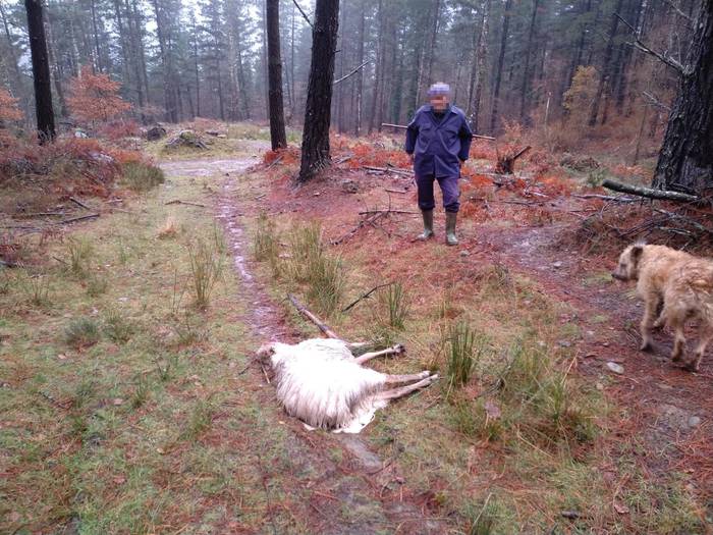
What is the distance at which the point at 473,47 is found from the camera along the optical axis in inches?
1302

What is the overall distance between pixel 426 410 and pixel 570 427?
2.76 ft

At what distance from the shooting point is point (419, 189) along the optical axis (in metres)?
5.41

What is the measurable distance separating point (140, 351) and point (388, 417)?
2.12 meters

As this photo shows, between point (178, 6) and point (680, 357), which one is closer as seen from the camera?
point (680, 357)

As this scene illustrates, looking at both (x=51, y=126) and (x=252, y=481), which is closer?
(x=252, y=481)

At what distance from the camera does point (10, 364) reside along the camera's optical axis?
298 centimetres

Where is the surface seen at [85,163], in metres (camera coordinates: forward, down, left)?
(9.24, -2.38, 6.22)

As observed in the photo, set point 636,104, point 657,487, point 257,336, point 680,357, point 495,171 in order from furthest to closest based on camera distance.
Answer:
point 636,104
point 495,171
point 257,336
point 680,357
point 657,487

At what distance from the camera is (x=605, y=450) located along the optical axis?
2.22m

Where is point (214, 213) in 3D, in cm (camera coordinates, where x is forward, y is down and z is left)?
(823, -110, 290)

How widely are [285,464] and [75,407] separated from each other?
1.47 meters

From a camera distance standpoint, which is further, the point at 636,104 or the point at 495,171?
the point at 636,104

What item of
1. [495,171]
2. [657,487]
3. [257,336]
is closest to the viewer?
[657,487]

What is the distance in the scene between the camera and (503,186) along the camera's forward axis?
25.5ft

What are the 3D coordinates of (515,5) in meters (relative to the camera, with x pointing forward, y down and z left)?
(32.59, -21.15, -12.88)

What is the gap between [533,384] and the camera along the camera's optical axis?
2.53m

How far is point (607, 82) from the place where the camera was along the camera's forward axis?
29.7m

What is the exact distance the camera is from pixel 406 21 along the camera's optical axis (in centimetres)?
3528

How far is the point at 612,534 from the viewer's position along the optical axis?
1.80 meters

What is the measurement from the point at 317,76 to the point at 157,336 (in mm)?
6713

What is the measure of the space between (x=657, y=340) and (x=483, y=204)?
13.2ft

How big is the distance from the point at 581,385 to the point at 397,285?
1.67 m
